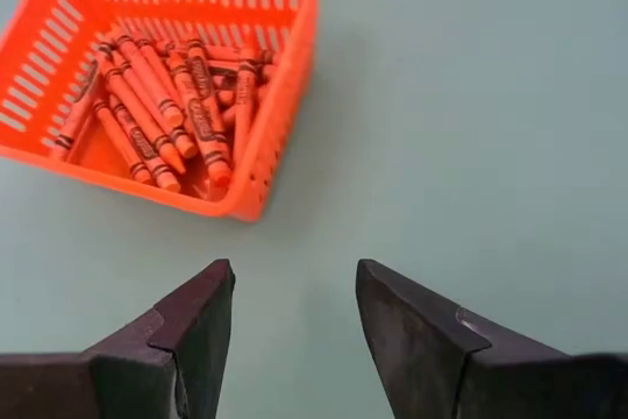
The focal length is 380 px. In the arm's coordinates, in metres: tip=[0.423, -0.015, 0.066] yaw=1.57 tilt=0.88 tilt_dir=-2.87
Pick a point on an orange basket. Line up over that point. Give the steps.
Orange basket: at (6, 122)
Going straight down, the gripper lands at: (322, 315)
Offset right in the picture ≈ -0.143 m
Offset up in the picture ≈ 0.093 m
Picture right, in the arm's axes = (cos(yaw), sin(yaw)) = (cos(1.57), sin(1.57)) = (0.001, 1.000)
Picture up, in the arm's axes = (-sin(yaw), cos(yaw)) = (-1.000, 0.001)
Move = offset right · picture right + offset up · picture up = -0.143 · (0.001, 1.000) + 0.093 · (-1.000, 0.001) = (-0.093, -0.143) m
New position = tip + move = (0.423, -0.015) + (-0.093, -0.143) = (0.330, -0.158) m
Distance to move = √((-0.093)² + (-0.143)²) = 0.171 m
Already lined up (within 0.02 m)? 0.171 ≥ 0.02, so no
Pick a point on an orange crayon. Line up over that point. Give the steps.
Orange crayon: at (158, 172)
Going straight down, the gripper lands at: (322, 315)
Offset right in the picture ≈ -0.066 m
Offset up in the picture ≈ 0.063 m
Picture right, in the arm's axes = (cos(yaw), sin(yaw)) = (cos(1.57), sin(1.57)) = (0.001, 1.000)
Picture up, in the arm's axes = (-sin(yaw), cos(yaw)) = (-1.000, 0.001)
Move = offset right · picture right + offset up · picture up = -0.066 · (0.001, 1.000) + 0.063 · (-1.000, 0.001) = (-0.063, -0.066) m
New position = tip + move = (0.423, -0.015) + (-0.063, -0.066) = (0.360, -0.081) m
Distance to move = √((-0.063)² + (-0.066)²) = 0.091 m
Already lined up (within 0.02 m)? 0.091 ≥ 0.02, so no
